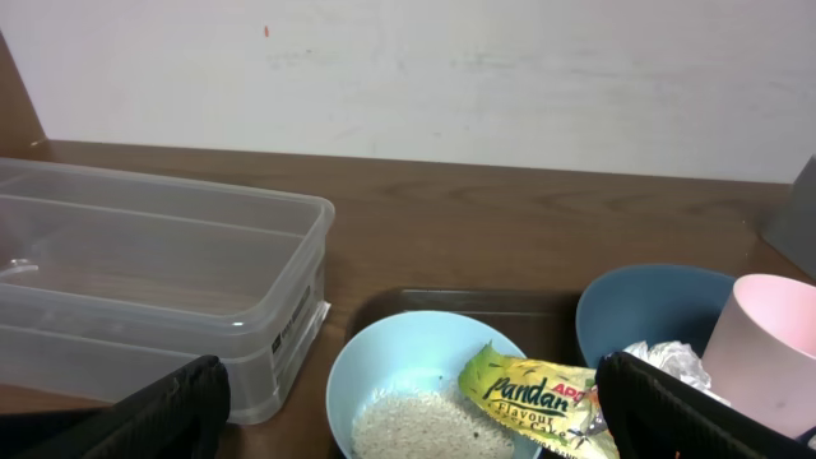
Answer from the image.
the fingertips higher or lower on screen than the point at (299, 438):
Higher.
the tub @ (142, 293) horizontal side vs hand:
Left.
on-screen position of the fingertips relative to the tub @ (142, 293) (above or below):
Below.
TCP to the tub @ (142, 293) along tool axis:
217 mm.
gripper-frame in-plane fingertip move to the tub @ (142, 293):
Left 227 mm / down 129 mm.
